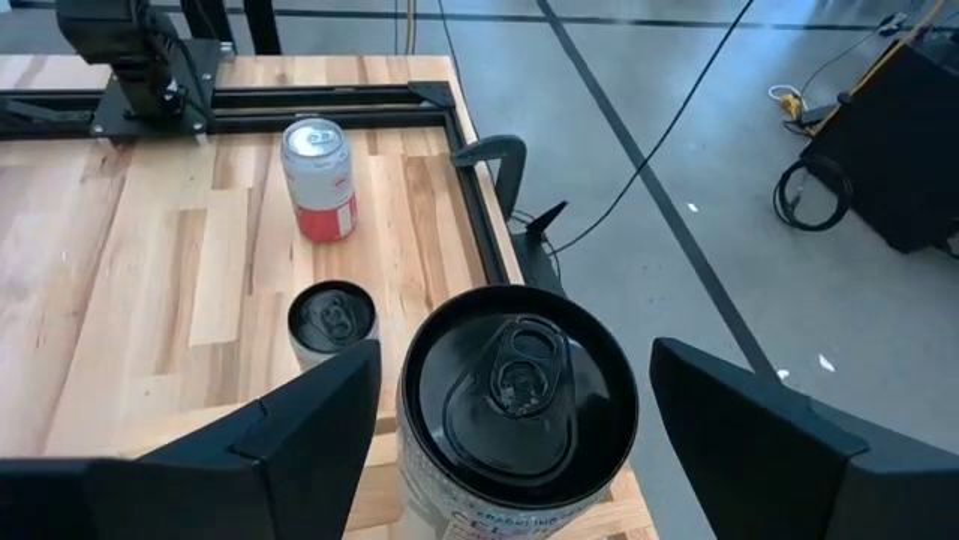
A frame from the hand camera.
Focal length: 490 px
> Still short of the black-topped can at 331,317 after the jaws advance 100 mm straight ahead?
yes
> Find the left/right offset of the black-topped can at 331,317 relative to the tips of the gripper. (Unit: millimeters) Number only. Count left as positive.
+103
